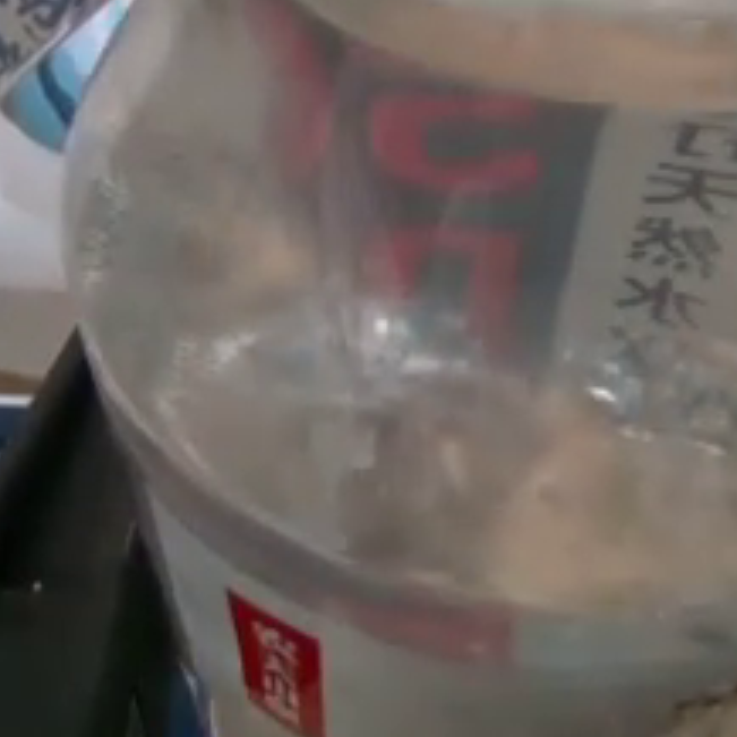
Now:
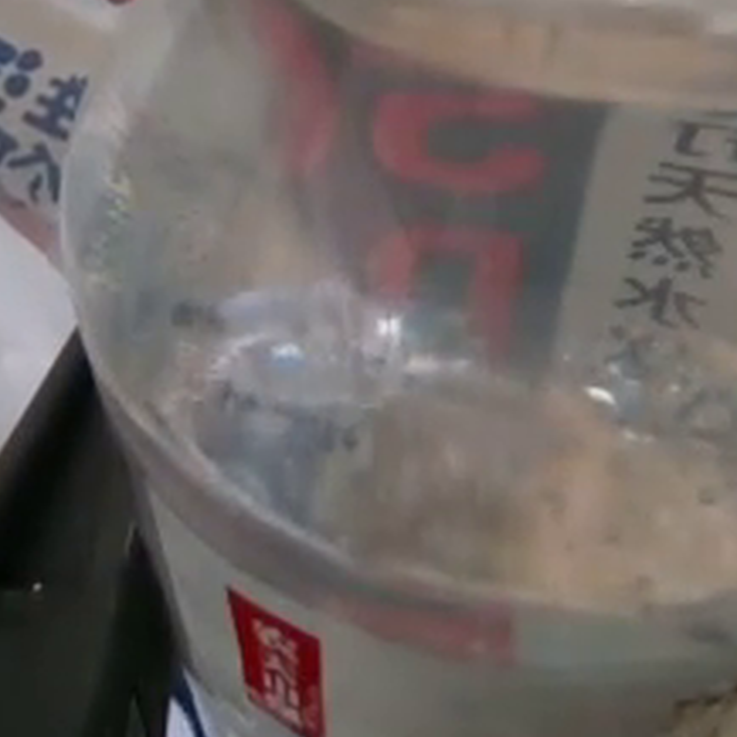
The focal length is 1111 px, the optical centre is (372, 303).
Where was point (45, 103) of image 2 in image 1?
out of view
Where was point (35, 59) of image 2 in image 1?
out of view
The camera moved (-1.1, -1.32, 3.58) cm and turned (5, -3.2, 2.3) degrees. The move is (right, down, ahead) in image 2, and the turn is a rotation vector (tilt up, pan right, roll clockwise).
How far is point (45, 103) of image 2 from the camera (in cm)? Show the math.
Same point in image 1: out of view, so can't triangulate
Depth by eye ~ 35.0 cm
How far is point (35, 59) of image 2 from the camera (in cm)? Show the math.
Same point in image 1: out of view, so can't triangulate
Depth by eye ~ 34.0 cm
